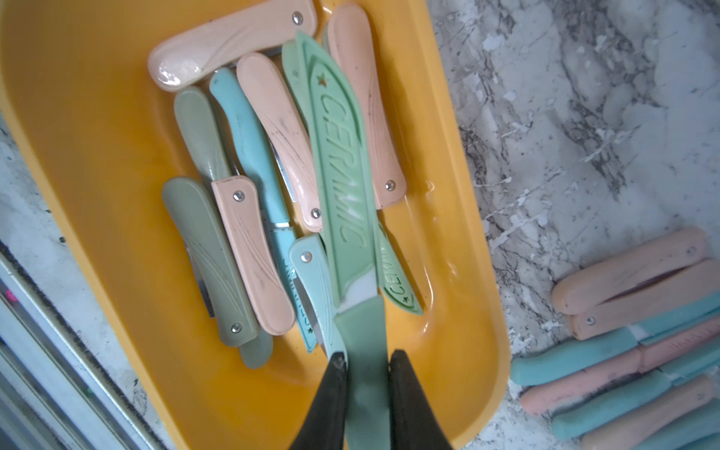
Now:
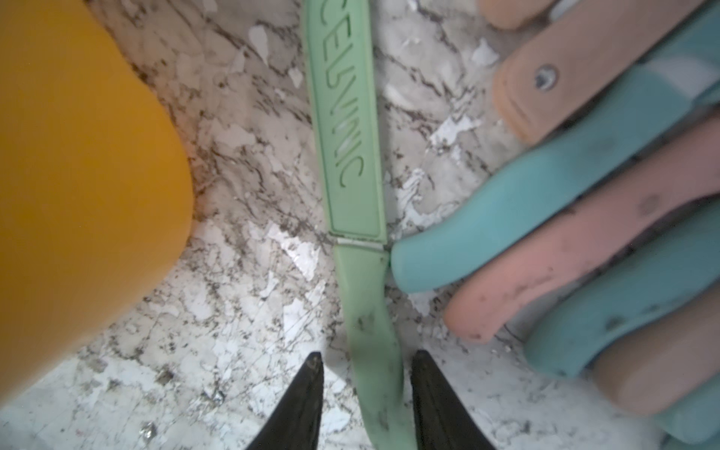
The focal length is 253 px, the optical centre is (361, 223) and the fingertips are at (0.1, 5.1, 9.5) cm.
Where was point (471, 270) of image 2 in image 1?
[541, 383]
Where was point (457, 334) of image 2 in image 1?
[525, 411]
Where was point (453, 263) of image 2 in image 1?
[535, 378]
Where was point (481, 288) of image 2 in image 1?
[543, 393]
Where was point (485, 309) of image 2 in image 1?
[546, 404]
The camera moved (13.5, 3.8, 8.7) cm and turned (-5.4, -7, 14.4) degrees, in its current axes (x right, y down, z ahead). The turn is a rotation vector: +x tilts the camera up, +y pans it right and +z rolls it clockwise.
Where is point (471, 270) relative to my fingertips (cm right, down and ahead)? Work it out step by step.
Match in image 1: (541, 383)
Lens distortion: small
Corrected for the turn = (541, 383) rotated by (5.4, 7, -14.4) degrees = (617, 311)
Shift in x = 617 - 471 = 146 px
Pixels from centre = 617 - 361 = 256 px
Depth = (focal length * move right - pixels from centre * move ahead) / shift = (253 * 13.5 - 256 * 8.7) / 146 = (3415.5 - 2227.2) / 146 = 1188.3 / 146 = 8.1 cm
Right of the camera = (x - centre x) * depth / focal length = (471 - 361) * 8.1 / 253 = 3.5 cm
Down from the camera = (y - centre y) * depth / focal length = (270 - 223) * 8.1 / 253 = 1.5 cm
Offset = (right, down, depth) - fingertips = (3.5, 1.5, 8.1) - (0.1, 5.1, 9.5) = (3.4, -3.6, -1.4) cm
Between the fingers? no
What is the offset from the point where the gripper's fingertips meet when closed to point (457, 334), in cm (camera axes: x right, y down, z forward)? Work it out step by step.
Match in image 1: (525, 411)
Lens distortion: small
Corrected for the turn = (525, 411) rotated by (5.4, 7, -14.4) degrees = (603, 342)
Shift in x = 603 - 457 = 146 px
Pixels from centre = 603 - 361 = 242 px
Depth = (focal length * move right - pixels from centre * move ahead) / shift = (253 * 13.5 - 242 * 8.7) / 146 = (3415.5 - 2105.4) / 146 = 1310.1 / 146 = 9.0 cm
Right of the camera: about 3.4 cm
Down from the camera: about 3.7 cm
Offset = (right, down, depth) - fingertips = (3.4, 3.7, 9.0) - (0.1, 5.1, 9.5) = (3.3, -1.4, -0.5) cm
Between the fingers? maybe
